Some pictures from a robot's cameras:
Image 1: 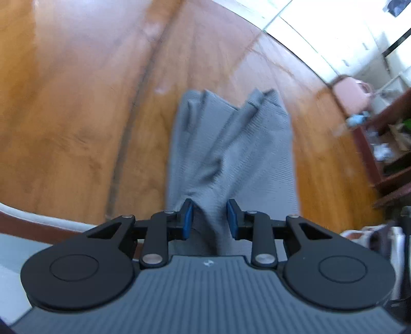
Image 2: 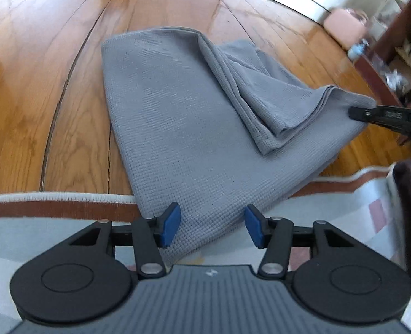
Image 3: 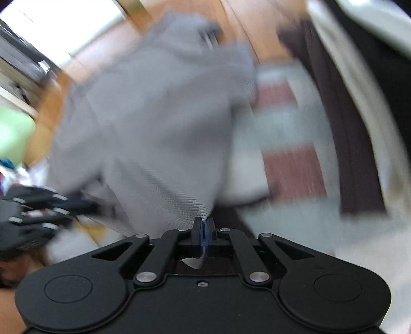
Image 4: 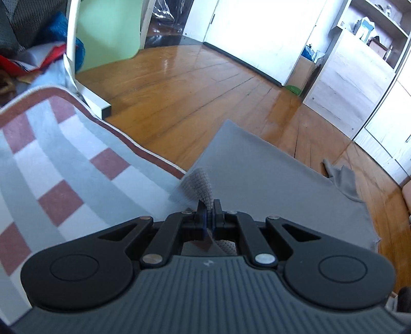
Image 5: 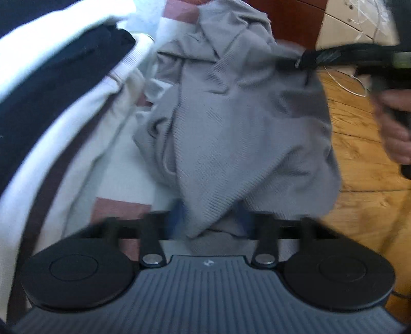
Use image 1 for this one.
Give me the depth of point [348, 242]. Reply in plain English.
The camera is separated from point [348, 242] by 6.2 cm.
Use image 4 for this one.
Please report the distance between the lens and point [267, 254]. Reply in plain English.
The distance between the lens and point [267, 254] is 6.3 cm.
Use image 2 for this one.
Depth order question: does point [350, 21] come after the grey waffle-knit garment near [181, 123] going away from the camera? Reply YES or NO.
YES
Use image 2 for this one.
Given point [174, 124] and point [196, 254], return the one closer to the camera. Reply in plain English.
Between point [196, 254] and point [174, 124], the nearer to the camera turns out to be point [196, 254].
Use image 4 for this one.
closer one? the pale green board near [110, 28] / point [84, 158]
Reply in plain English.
Out of the pale green board near [110, 28] and point [84, 158], closest to the camera is point [84, 158].
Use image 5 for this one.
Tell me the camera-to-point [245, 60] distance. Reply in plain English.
Measured from the camera, point [245, 60] is 24.0 cm away.
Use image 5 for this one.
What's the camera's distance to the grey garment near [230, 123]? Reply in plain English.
The grey garment near [230, 123] is at a depth of 18.0 cm.
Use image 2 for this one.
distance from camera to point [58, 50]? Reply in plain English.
Along the camera's viewing axis, point [58, 50] is 21.0 cm out.
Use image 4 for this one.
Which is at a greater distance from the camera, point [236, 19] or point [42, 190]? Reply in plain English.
Between point [42, 190] and point [236, 19], the one that lies farther from the camera is point [236, 19].
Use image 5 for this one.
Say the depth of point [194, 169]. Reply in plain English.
Point [194, 169] has a depth from the camera of 15.4 cm.
